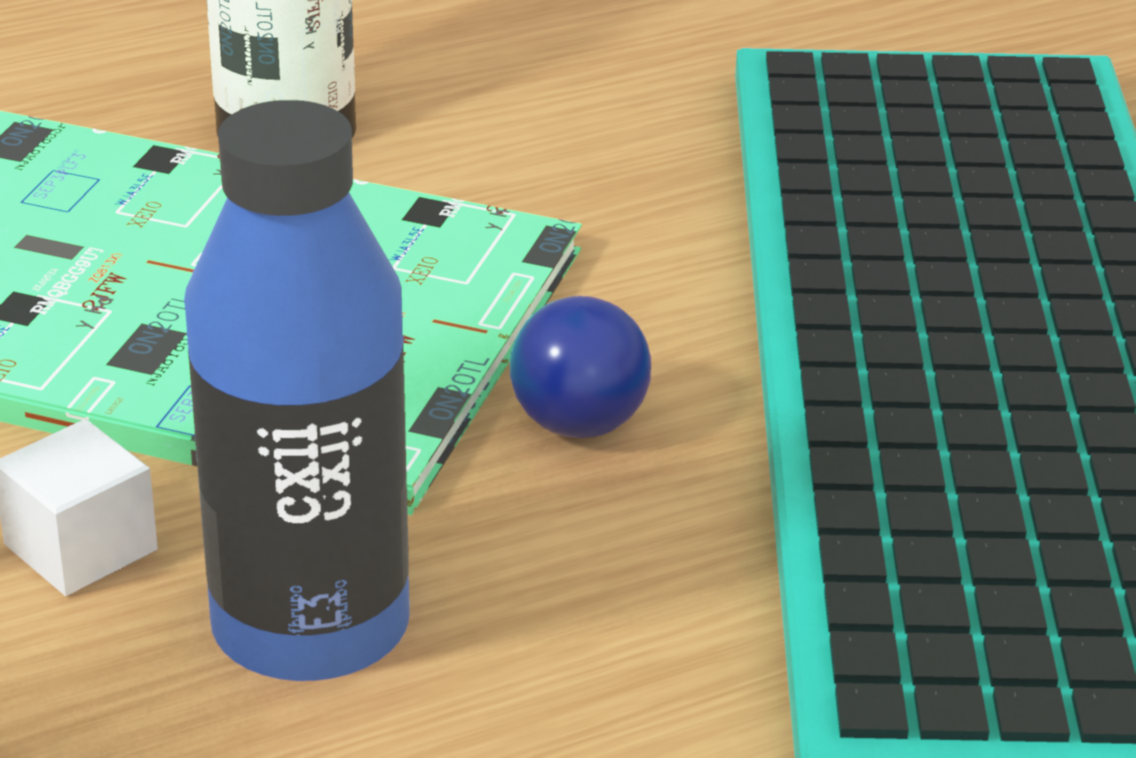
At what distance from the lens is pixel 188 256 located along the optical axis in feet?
2.563

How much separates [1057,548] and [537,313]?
6.18 inches

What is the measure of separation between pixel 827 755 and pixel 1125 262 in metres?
0.240

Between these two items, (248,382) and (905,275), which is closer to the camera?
(248,382)

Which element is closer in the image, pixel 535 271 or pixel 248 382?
pixel 248 382

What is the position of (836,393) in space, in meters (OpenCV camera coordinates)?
(0.075, 0.004, 0.716)

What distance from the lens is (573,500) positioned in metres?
0.702

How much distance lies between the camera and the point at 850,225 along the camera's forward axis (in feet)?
2.596

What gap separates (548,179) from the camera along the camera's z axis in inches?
33.13

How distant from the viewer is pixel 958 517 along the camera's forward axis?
676 mm

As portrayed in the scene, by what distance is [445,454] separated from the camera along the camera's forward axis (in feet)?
2.348

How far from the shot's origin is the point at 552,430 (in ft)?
2.342

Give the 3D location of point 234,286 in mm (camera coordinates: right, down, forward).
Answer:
(-76, -21, 583)

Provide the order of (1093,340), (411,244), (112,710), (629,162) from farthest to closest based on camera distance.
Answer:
(629,162) > (411,244) > (1093,340) > (112,710)

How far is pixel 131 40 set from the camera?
91.6 centimetres

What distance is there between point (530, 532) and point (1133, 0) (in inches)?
15.38

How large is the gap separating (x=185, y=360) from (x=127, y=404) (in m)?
0.026
